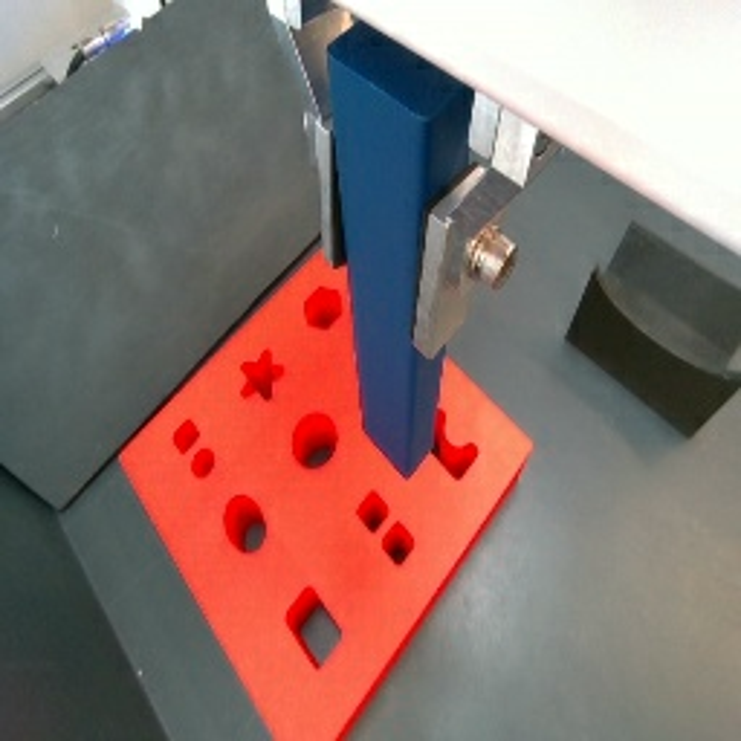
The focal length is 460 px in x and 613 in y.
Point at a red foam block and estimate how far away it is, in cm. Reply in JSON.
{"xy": [273, 505], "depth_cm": 33.1}
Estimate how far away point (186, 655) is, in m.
0.341
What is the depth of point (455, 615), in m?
0.339
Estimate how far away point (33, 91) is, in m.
0.681
